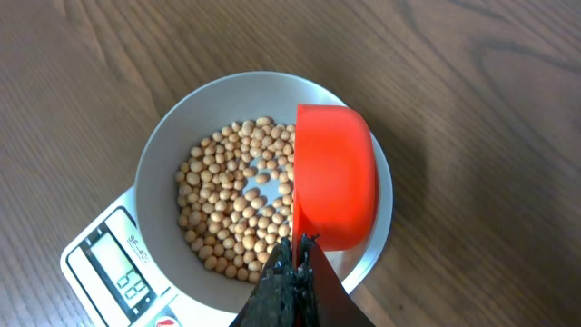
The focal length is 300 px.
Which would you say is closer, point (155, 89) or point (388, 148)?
point (388, 148)

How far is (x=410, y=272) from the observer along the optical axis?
205mm

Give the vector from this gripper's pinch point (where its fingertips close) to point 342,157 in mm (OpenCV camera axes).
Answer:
(20, -36, 10)

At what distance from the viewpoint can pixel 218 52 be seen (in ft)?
0.858

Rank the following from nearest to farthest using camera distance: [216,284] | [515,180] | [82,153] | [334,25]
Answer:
[216,284] → [515,180] → [82,153] → [334,25]

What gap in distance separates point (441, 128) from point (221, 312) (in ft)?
0.673

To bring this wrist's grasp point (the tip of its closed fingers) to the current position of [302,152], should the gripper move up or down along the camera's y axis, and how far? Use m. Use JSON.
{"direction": "up", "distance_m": 0.038}

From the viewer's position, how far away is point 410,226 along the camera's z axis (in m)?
0.213

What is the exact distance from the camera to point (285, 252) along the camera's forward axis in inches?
3.33

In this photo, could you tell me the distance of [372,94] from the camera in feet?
0.800

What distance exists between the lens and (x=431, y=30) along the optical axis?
0.259m

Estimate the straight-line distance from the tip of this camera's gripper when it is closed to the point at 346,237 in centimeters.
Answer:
2.5

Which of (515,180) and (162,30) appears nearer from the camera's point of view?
(515,180)

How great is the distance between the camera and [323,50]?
257 mm

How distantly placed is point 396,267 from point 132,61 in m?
0.277

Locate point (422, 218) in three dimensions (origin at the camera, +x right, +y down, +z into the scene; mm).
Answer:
(99, 41, 215)

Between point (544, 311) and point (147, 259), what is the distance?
0.266 metres

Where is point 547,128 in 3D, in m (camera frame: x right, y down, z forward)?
(0.205, -0.026, 0.229)

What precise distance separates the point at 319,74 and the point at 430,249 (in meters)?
0.162

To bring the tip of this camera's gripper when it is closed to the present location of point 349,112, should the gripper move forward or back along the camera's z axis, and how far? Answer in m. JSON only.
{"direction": "forward", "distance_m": 0.020}

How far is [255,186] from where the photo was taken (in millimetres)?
184

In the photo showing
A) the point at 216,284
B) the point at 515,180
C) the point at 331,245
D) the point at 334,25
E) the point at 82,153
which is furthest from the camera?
the point at 334,25

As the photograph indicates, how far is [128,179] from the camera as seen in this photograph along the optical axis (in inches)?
9.16

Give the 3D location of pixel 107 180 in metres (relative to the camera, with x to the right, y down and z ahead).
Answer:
(-0.144, 0.015, 0.233)

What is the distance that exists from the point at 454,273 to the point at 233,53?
246 mm

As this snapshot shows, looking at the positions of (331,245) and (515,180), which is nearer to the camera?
(331,245)

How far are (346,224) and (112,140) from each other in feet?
0.723
